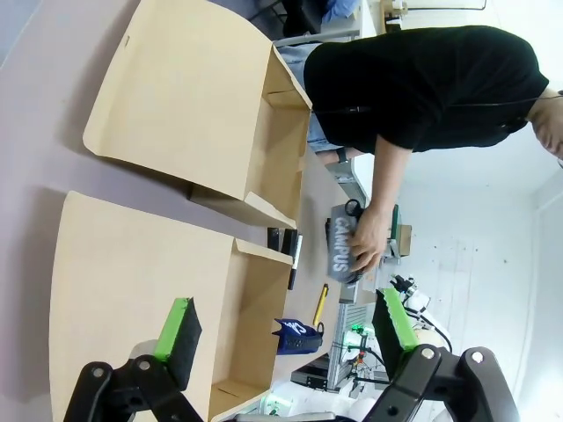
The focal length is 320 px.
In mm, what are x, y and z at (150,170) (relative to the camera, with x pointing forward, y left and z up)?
(354, 154, 53)

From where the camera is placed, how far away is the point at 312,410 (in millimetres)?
921

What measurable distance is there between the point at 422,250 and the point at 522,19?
2.80 m

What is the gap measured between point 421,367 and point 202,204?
1.290ft

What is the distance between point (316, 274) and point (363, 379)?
82.62 inches

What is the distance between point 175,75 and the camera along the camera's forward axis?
0.32 metres

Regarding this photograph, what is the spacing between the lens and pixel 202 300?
333 millimetres

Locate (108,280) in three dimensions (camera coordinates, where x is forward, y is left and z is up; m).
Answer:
(0.245, 0.149, -0.056)

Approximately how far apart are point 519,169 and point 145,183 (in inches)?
150.74

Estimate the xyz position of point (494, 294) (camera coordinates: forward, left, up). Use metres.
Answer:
(3.078, -2.500, -0.918)

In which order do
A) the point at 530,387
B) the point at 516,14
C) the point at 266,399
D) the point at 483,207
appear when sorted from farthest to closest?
the point at 483,207
the point at 530,387
the point at 516,14
the point at 266,399

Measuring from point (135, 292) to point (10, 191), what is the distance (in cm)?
14.7

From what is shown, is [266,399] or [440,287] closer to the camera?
[266,399]

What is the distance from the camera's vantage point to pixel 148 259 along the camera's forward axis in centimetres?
28.0

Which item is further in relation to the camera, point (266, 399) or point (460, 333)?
point (460, 333)

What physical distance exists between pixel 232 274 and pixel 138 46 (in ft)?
1.25

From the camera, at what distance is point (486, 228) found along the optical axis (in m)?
3.29

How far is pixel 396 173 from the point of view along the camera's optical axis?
2.181 ft

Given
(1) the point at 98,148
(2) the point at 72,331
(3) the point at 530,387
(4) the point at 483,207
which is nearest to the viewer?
(2) the point at 72,331

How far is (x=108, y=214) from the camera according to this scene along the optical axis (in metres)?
0.25

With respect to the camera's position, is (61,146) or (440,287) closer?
(61,146)

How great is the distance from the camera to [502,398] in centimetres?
6.5

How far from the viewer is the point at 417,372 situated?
8.3cm
